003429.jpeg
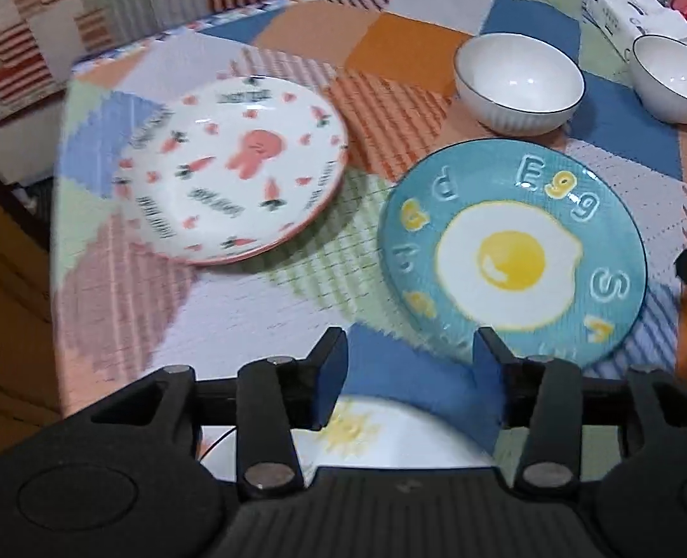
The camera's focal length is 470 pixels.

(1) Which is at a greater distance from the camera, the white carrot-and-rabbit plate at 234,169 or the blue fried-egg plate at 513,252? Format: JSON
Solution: {"value": "white carrot-and-rabbit plate"}
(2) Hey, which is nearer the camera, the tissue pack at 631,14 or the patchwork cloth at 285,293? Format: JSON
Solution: {"value": "patchwork cloth"}
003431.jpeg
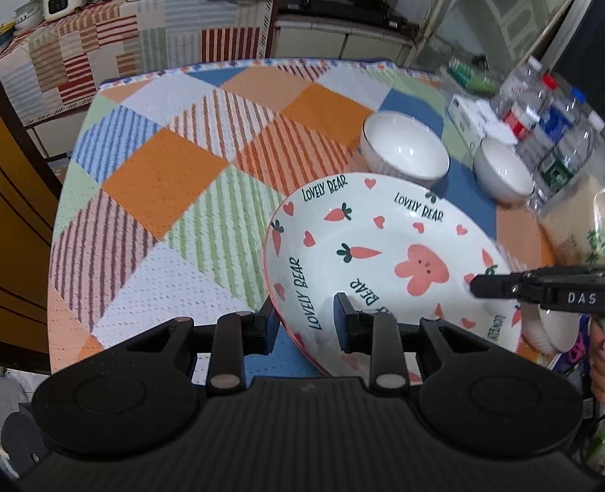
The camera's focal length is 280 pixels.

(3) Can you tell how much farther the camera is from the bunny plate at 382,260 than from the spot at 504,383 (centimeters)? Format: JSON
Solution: {"value_cm": 15.4}
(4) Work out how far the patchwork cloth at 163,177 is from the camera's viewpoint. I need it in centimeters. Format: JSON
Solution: {"value_cm": 29.5}
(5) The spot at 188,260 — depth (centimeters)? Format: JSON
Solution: {"value_cm": 25.6}
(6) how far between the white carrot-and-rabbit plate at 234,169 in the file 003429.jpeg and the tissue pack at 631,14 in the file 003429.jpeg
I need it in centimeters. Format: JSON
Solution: {"value_cm": 48.7}
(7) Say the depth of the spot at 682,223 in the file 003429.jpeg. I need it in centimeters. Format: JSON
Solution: {"value_cm": 34.4}
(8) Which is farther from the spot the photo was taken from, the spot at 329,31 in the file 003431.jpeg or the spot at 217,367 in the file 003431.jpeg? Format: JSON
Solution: {"value": "spot at 329,31 in the file 003431.jpeg"}
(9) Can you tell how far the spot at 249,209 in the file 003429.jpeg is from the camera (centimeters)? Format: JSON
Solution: {"value_cm": 36.9}
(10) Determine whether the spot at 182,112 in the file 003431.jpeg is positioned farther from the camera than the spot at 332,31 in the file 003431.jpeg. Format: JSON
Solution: {"value": false}
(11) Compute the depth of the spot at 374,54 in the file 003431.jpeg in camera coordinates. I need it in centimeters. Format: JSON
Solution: {"value_cm": 119.0}
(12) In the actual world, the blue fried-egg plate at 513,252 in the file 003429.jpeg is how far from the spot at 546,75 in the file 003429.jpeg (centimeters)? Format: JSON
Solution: {"value_cm": 18.9}
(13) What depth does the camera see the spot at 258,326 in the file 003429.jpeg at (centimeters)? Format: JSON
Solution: {"value_cm": 33.0}
